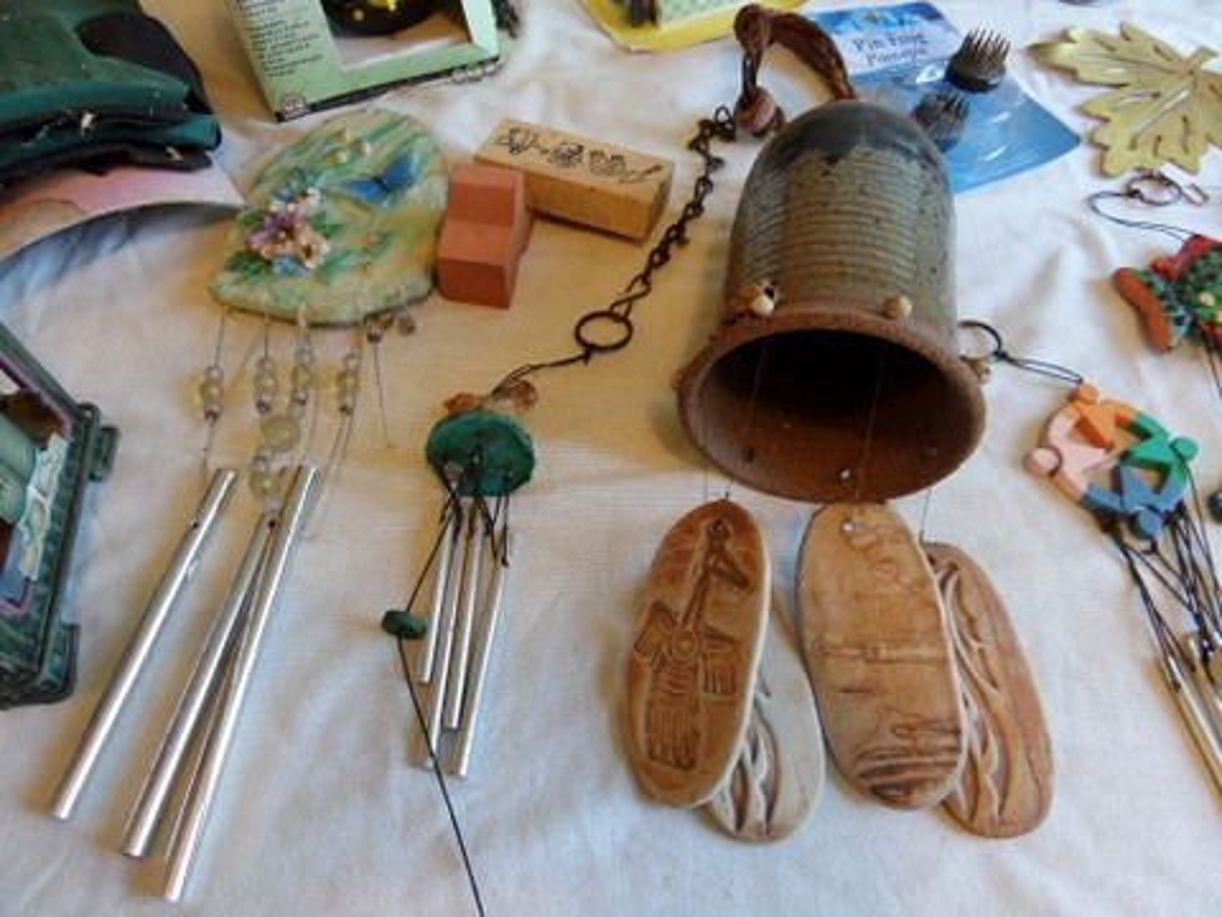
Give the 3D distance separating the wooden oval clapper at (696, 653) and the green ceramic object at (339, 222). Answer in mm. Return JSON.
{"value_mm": 199}
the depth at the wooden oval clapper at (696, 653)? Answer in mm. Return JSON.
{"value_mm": 299}
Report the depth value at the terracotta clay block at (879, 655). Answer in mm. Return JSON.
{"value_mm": 298}
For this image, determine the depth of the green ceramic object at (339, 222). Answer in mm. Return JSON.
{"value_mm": 397}
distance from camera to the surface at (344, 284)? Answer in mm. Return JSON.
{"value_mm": 380}
